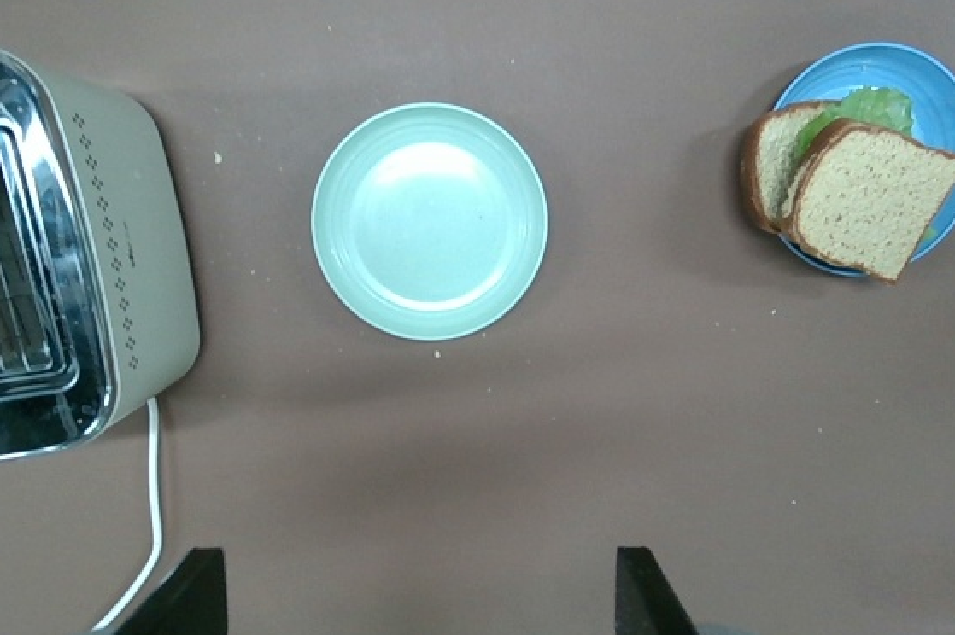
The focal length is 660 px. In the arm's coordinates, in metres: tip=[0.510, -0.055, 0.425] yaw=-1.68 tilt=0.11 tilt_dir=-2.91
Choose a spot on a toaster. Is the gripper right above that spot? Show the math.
Toaster: at (55, 304)
Going straight down, the gripper lands at: (435, 291)
Offset right in the picture ≈ -0.227 m
Offset up in the picture ≈ 0.027 m
Picture right, in the arm's axes = (cos(yaw), sin(yaw)) = (cos(-1.68), sin(-1.68)) = (-0.109, -0.994)
Picture up, in the arm's axes = (-sin(yaw), cos(yaw)) = (0.994, -0.109)
Move = offset right · picture right + offset up · picture up = -0.227 · (-0.109, -0.994) + 0.027 · (0.994, -0.109) = (0.052, 0.223) m
Target = tip + move = (0.510, -0.055) + (0.052, 0.223) = (0.562, 0.168) m
Distance to move = √(0.052² + 0.223²) = 0.229 m
Lined up (within 0.02 m)? 0.229 ≥ 0.02, so no
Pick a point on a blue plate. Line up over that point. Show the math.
Blue plate: at (431, 202)
Going straight down, the gripper lands at: (435, 291)
Offset right in the picture ≈ -0.002 m
Offset up in the picture ≈ 0.078 m
Picture right, in the arm's axes = (cos(yaw), sin(yaw)) = (cos(-1.68), sin(-1.68)) = (-0.109, -0.994)
Picture up, in the arm's axes = (-sin(yaw), cos(yaw)) = (0.994, -0.109)
Move = offset right · picture right + offset up · picture up = -0.002 · (-0.109, -0.994) + 0.078 · (0.994, -0.109) = (0.078, -0.007) m
Target = tip + move = (0.510, -0.055) + (0.078, -0.007) = (0.588, -0.062) m
Distance to move = √(0.078² + (-0.007)²) = 0.078 m
Lined up before moving (within 0.02 m)? 0.078 ≥ 0.02, so no
